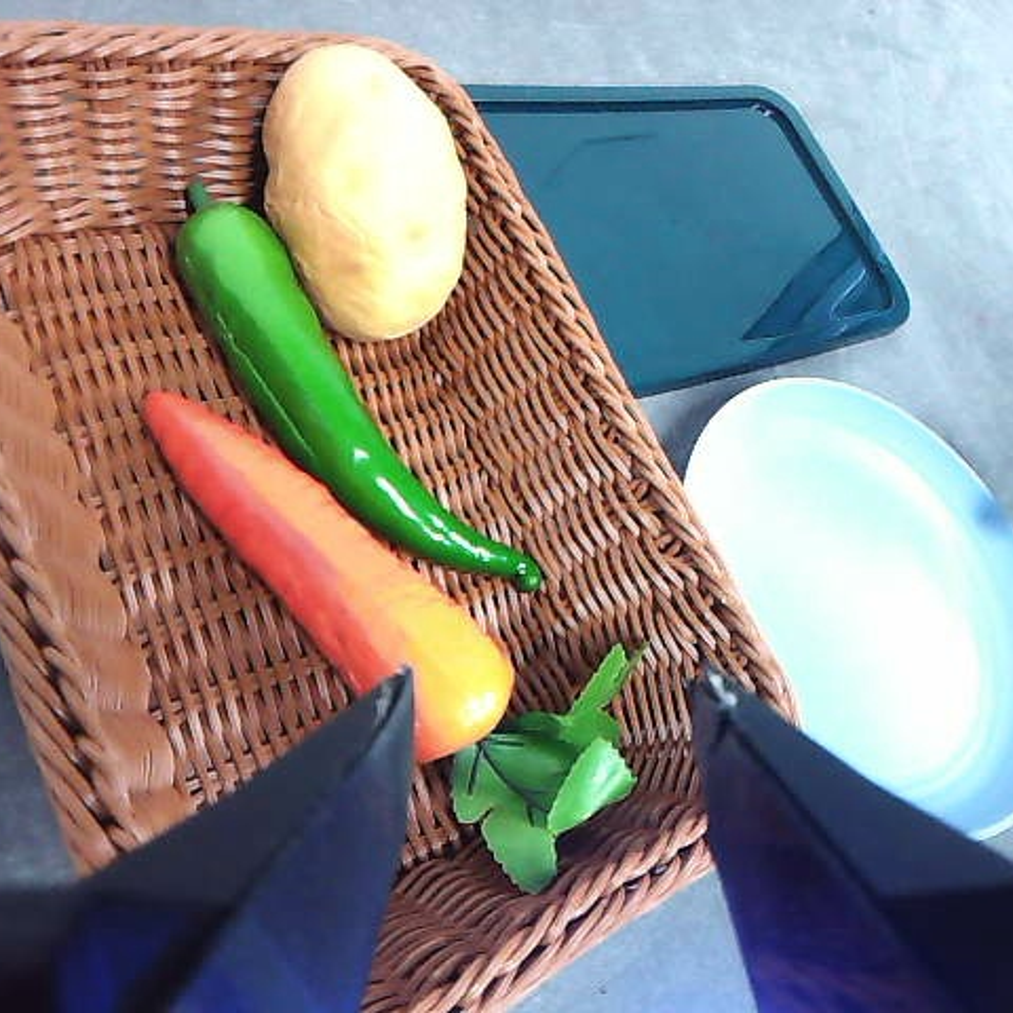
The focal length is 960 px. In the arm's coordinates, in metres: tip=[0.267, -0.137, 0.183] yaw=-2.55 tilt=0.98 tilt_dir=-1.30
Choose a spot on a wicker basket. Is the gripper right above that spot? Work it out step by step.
Wicker basket: at (15, 423)
Where the gripper would land: (296, 901)
Offset right in the picture ≈ -0.095 m
Offset up in the picture ≈ 0.101 m
Picture right, in the arm's axes = (cos(yaw), sin(yaw)) = (cos(-2.55), sin(-2.55)) = (-0.830, -0.558)
Picture up, in the arm's axes = (-sin(yaw), cos(yaw)) = (0.558, -0.830)
Move = offset right * picture right + offset up * picture up = -0.095 * (-0.830, -0.558) + 0.101 * (0.558, -0.830) = (0.135, -0.031) m
New position = tip + move = (0.267, -0.137) + (0.135, -0.031) = (0.402, -0.168) m
Distance to move = sqrt(0.135^2 + (-0.031)^2) = 0.139 m
Lined up (within 0.02 m)? 0.139 >= 0.02, so no
